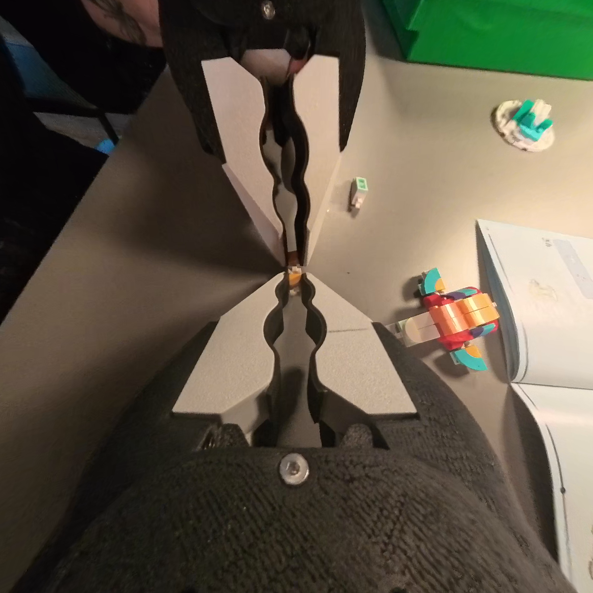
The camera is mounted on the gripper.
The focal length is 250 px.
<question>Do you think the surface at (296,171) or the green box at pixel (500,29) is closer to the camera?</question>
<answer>surface at (296,171)</answer>
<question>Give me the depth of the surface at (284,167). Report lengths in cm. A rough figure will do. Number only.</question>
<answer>19</answer>
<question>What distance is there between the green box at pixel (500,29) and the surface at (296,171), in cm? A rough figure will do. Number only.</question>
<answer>29</answer>
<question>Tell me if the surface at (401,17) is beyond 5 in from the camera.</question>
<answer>Yes.</answer>
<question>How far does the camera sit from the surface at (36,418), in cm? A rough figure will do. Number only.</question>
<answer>12</answer>
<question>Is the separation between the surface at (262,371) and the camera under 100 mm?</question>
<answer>Yes.</answer>
